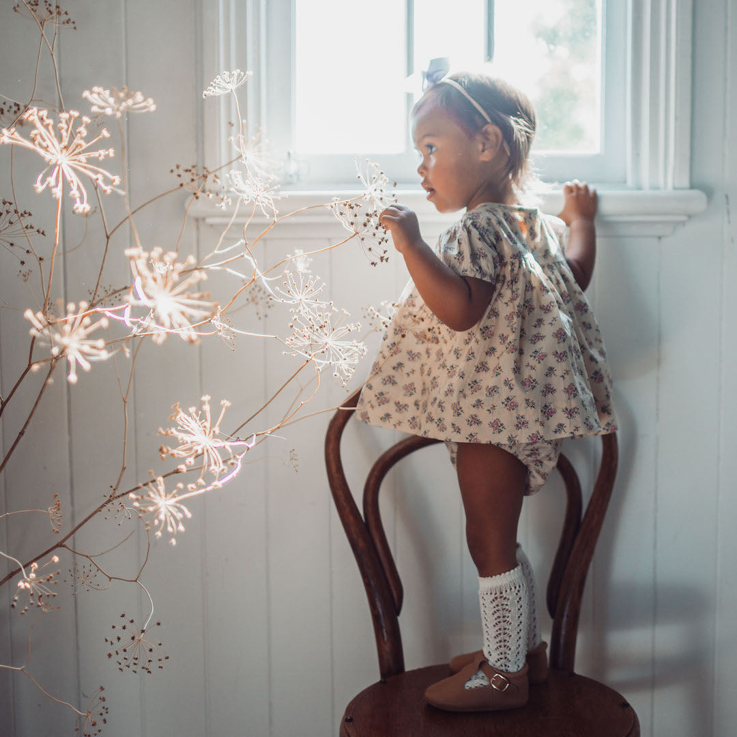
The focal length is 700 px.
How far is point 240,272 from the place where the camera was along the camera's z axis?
1.17 metres

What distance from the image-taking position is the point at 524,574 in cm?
104

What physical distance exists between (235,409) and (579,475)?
601 mm

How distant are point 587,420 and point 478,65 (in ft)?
1.76

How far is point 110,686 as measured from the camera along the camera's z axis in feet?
4.01

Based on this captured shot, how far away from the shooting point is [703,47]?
1.16 meters

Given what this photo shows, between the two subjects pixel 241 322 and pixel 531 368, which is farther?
pixel 241 322

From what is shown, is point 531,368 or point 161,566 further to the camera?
point 161,566

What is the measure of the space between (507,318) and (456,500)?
1.35 feet

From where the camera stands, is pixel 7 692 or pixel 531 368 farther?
pixel 7 692

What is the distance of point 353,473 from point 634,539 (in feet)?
1.66

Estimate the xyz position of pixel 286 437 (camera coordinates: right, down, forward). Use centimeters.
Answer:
(-14, 12, 119)

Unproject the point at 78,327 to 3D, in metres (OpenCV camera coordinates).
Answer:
(-0.25, -0.04, 0.62)

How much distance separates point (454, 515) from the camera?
3.98ft

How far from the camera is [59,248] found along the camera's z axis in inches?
45.8

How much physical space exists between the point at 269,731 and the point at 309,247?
849 mm

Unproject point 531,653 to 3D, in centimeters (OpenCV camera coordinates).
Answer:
(24, 42, 102)

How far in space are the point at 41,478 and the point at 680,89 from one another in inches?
49.2

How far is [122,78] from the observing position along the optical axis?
1.14 meters

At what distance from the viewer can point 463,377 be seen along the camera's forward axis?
93 centimetres

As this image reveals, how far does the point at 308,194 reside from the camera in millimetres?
1127
